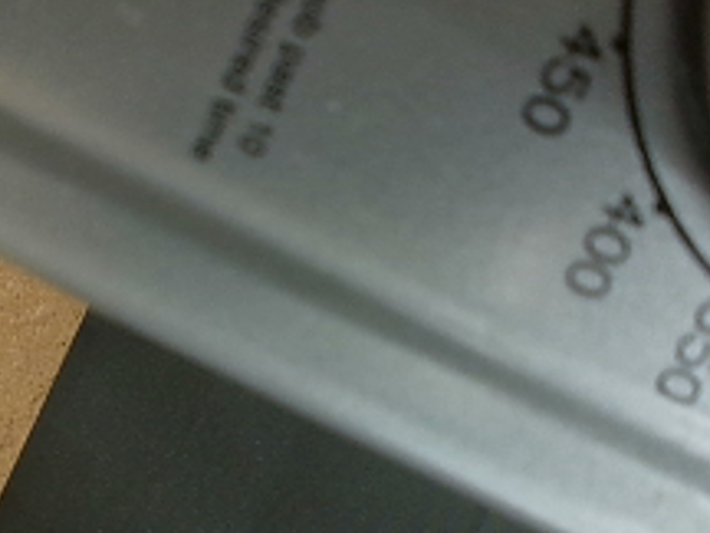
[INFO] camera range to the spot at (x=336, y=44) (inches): 2.3
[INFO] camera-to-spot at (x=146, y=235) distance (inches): 2.4
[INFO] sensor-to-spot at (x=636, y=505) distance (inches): 2.4
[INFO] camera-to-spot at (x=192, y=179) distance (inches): 2.4
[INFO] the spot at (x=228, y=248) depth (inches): 2.4
